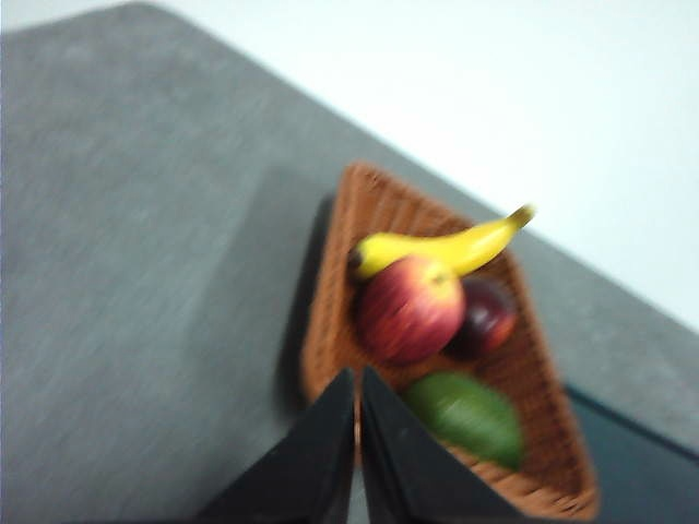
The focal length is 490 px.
Question: Are my finger tips less than 100 mm off from the wicker basket at pixel x=329, y=296?
Answer: nope

Question: In which direction and by how much should the end effector translate sideways to align with the avocado at pixel x=470, y=415? Answer in millimetres.
Answer: right by 64

Question: Sideways move to line up with the maroon fruit at pixel x=488, y=317, please. Answer in millimetres.
Answer: right by 100

